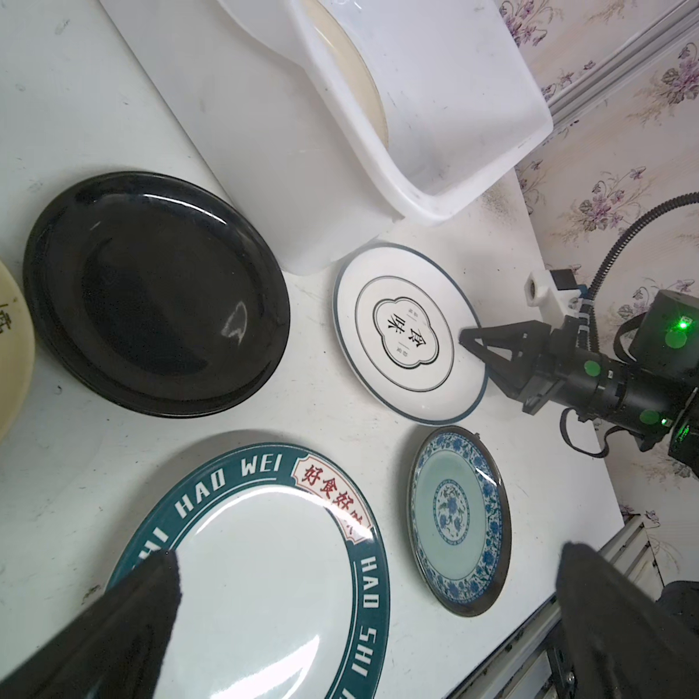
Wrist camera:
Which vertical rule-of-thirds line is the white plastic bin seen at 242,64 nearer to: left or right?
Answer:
left
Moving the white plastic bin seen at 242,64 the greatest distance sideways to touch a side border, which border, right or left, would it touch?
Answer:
right
